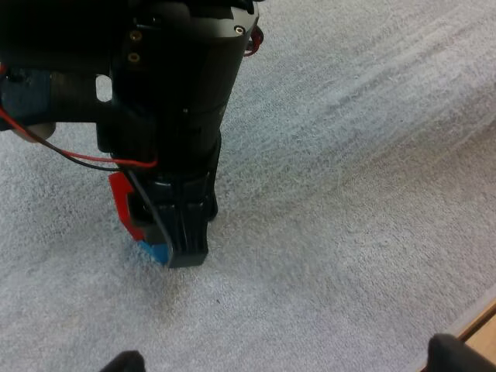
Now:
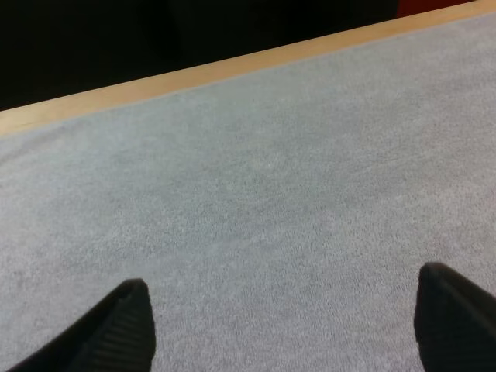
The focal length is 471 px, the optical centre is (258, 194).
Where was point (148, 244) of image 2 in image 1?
out of view
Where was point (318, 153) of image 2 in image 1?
out of view
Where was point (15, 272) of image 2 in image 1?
out of view
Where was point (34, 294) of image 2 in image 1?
out of view
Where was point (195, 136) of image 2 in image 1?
out of view
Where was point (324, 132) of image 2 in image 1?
out of view
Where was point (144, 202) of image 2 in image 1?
out of view
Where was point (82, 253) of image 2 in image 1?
out of view
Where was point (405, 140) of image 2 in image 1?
out of view
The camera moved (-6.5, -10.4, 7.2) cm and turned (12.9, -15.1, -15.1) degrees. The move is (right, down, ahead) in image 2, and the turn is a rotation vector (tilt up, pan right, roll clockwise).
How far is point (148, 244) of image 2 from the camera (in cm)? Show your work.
In image 1: out of view, so can't triangulate
Depth ≈ 37.1 cm
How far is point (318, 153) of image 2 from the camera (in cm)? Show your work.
In image 1: out of view, so can't triangulate
Depth ≈ 41.7 cm
